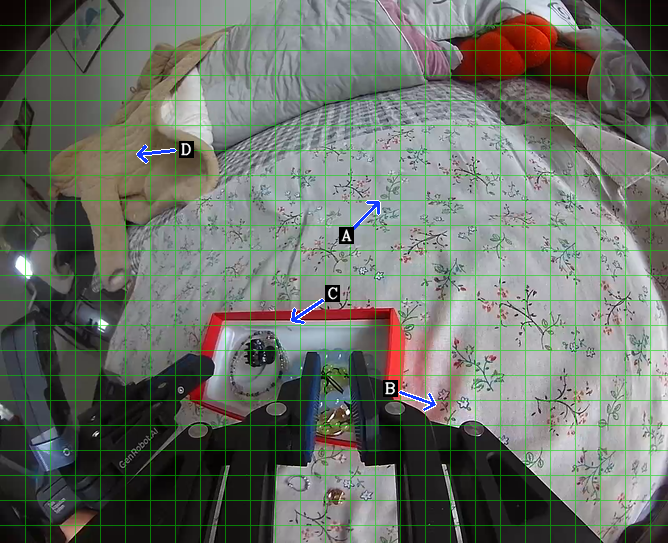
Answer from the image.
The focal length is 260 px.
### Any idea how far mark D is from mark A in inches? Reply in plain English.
About 36.2 inches, straight-line.

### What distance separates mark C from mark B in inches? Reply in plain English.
Estimated: 5.2 inches.

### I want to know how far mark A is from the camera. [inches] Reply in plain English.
I'd say 12.6 inches.

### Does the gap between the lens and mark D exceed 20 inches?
Yes

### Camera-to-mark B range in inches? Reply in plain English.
Close to 6.9 inches.

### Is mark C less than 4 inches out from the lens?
No

